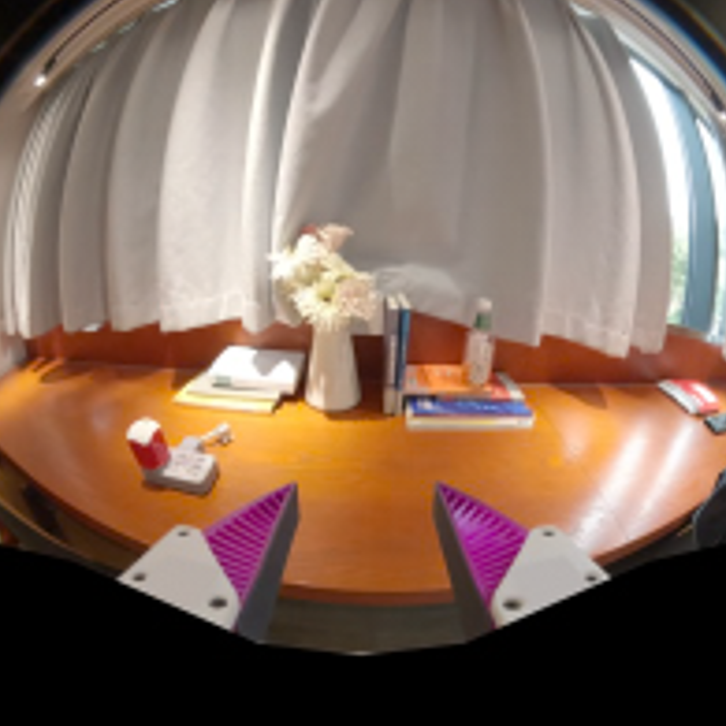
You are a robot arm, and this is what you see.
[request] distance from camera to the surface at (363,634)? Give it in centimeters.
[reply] 80.7
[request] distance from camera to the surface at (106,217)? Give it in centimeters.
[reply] 63.2
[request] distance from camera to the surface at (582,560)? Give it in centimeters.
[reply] 6.8
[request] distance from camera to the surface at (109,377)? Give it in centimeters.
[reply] 83.4
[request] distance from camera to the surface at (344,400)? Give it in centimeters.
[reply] 72.4
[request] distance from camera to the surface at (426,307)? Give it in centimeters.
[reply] 79.1
